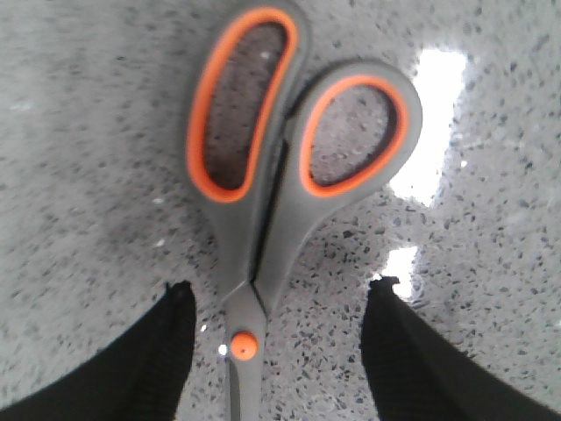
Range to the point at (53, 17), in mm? 156
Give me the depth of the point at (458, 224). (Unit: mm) 154
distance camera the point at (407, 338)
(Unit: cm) 8.7
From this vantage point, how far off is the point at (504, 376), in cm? 16.2
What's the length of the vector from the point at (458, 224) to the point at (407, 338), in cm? 7.9
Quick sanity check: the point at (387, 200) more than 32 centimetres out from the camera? no
